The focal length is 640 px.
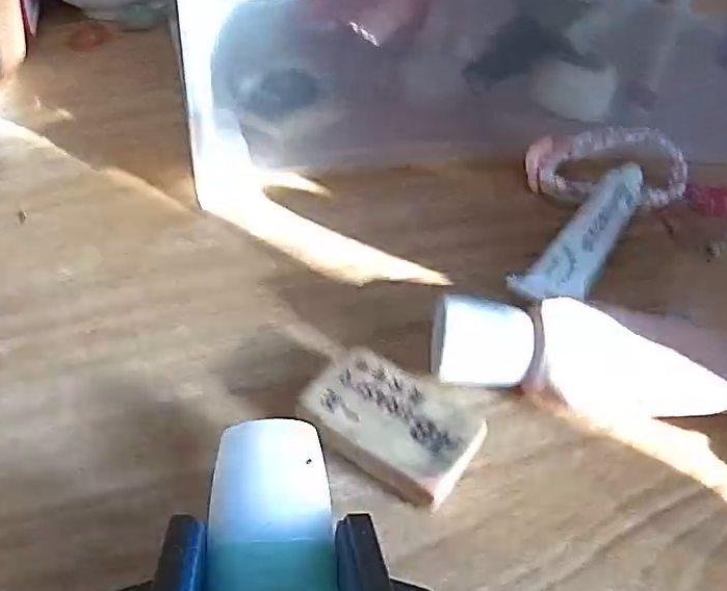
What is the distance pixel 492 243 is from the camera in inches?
8.17

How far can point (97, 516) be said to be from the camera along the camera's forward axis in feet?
0.42

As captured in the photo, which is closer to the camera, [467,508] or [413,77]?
[467,508]

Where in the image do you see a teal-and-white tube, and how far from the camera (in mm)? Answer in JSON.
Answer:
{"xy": [271, 534], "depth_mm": 108}

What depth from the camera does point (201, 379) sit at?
0.519ft

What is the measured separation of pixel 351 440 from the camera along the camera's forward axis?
14.0 centimetres

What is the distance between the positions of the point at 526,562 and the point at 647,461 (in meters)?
0.05

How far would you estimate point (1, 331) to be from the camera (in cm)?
16.2

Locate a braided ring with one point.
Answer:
[605, 166]

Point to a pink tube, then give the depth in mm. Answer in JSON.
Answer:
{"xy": [639, 357], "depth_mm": 154}

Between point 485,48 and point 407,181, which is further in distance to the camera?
point 407,181

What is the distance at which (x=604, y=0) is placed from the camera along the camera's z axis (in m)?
0.19

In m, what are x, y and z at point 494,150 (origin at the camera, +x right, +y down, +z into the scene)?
(0.050, -0.055, 0.234)

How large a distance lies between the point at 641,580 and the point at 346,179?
0.16 meters

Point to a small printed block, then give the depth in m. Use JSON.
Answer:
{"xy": [393, 420], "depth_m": 0.143}

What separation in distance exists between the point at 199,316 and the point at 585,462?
111mm

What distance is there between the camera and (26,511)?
4.98 inches

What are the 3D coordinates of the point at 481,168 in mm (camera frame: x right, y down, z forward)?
(45, -48, 236)

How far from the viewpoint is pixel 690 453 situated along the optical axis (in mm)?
158

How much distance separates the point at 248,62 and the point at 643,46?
0.14 meters

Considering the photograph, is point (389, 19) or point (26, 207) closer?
point (389, 19)
